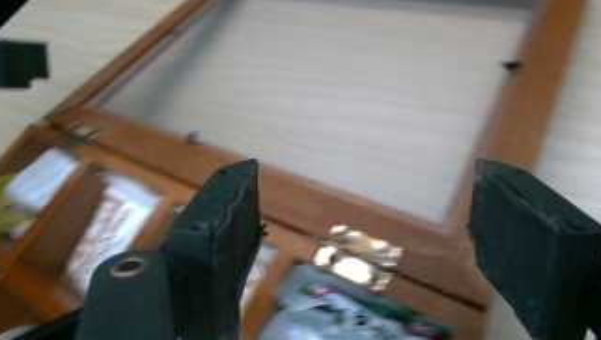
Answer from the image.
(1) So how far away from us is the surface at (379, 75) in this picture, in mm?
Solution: From the viewpoint of this photo, the surface at (379, 75) is 235mm away.
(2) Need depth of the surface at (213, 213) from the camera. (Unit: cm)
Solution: From the viewpoint of this photo, the surface at (213, 213) is 7.4cm away.
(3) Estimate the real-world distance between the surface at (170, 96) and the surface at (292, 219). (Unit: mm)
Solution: From the surface at (170, 96) to the surface at (292, 219) it is 185mm.
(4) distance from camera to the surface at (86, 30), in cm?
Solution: The estimated depth of the surface at (86, 30) from the camera is 39.0cm.
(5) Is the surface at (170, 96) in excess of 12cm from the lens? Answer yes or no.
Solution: yes
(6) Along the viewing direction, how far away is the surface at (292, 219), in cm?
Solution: Looking through the camera, the surface at (292, 219) is about 15.0cm away.
